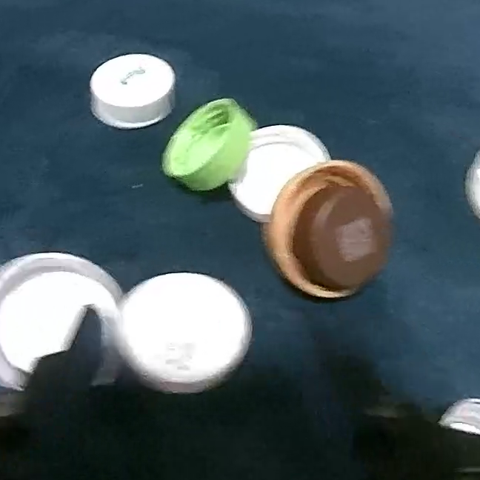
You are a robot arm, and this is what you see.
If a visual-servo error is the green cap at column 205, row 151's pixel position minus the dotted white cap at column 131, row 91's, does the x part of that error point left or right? right
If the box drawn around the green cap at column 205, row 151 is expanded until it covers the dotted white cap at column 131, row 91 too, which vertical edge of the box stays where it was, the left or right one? right
